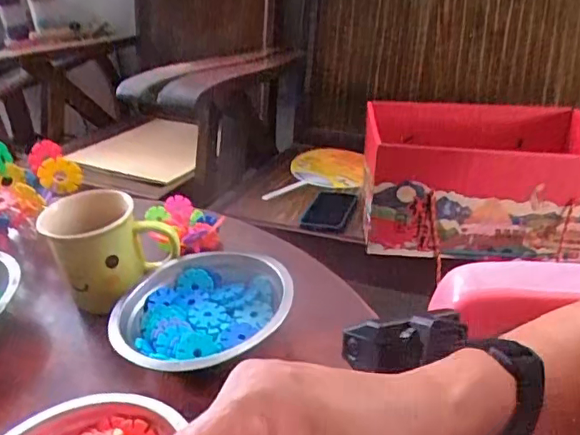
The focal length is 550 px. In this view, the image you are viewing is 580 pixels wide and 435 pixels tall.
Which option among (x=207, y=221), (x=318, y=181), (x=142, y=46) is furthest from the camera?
(x=142, y=46)

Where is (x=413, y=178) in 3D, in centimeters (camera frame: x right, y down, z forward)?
(17.8, -5.5, 78.0)

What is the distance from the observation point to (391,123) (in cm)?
92.9

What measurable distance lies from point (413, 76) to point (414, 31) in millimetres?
209

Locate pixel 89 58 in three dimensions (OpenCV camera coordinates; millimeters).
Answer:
(-560, -442, 1588)

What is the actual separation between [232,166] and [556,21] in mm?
749

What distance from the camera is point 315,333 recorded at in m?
0.461

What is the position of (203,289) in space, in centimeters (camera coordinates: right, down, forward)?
(-7.6, 6.5, 48.7)

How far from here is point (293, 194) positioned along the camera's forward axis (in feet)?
3.564

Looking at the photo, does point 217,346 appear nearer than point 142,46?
Yes

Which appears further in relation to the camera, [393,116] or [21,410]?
[393,116]

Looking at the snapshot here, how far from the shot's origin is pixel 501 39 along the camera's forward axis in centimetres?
117.8

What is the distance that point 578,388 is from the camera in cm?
27.6

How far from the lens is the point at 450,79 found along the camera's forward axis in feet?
4.090

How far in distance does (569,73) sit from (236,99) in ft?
2.233

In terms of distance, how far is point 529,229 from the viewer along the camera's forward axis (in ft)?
2.619

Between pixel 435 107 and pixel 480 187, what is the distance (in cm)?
22.3

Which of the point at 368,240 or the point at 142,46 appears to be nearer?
the point at 368,240

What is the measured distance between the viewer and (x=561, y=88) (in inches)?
45.02

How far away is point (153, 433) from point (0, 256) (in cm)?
26.9

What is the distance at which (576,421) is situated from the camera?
276 mm

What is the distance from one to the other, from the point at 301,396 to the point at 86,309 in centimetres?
37.6

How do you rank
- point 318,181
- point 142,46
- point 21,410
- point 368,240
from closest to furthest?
point 21,410 < point 368,240 < point 318,181 < point 142,46
